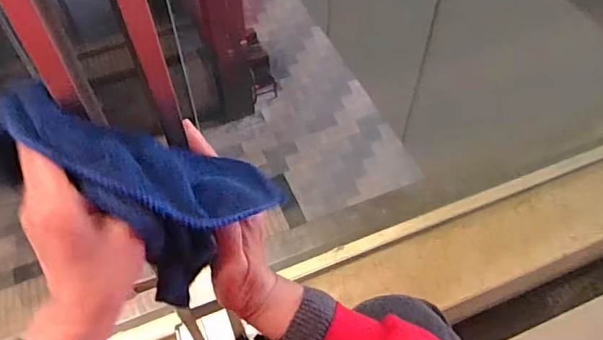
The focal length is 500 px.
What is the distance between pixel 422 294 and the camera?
80.8 cm

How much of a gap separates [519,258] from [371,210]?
25.7 centimetres

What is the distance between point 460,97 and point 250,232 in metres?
1.686

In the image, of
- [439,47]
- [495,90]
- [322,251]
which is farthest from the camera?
[439,47]

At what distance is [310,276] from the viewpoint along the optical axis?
81.7 centimetres

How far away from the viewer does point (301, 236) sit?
852mm

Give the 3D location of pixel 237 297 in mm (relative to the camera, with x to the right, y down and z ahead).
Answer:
(-49, 97, 378)

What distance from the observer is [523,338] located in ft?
3.666

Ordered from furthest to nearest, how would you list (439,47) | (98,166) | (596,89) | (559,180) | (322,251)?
(439,47)
(596,89)
(559,180)
(322,251)
(98,166)

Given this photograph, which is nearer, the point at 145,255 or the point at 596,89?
the point at 145,255

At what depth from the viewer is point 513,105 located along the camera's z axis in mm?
1651

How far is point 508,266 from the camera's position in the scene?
837 mm

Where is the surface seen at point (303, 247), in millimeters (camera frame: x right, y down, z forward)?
(1, 131, 836)

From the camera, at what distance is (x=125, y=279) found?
314 mm

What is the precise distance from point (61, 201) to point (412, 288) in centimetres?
61.8

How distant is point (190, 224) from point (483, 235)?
0.679m

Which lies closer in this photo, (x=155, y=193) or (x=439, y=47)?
(x=155, y=193)

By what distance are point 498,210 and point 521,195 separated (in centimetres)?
5.0

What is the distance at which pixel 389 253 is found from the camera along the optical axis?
843mm

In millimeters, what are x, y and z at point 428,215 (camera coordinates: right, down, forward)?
(221, 80, 876)

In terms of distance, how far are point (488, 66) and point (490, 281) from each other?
1.092 meters

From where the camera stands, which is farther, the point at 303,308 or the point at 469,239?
the point at 469,239

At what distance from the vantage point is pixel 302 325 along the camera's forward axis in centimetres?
38.7
